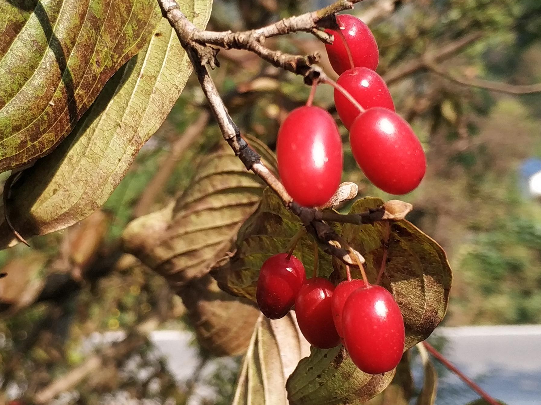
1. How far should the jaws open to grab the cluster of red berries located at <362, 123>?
2.1 cm
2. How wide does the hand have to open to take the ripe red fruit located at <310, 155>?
1.0 cm
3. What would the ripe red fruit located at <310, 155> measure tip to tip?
1.4 cm
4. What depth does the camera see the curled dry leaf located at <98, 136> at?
15.9 cm
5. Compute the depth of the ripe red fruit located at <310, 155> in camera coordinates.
13.6 cm
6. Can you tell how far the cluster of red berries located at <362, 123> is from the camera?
13.9 cm
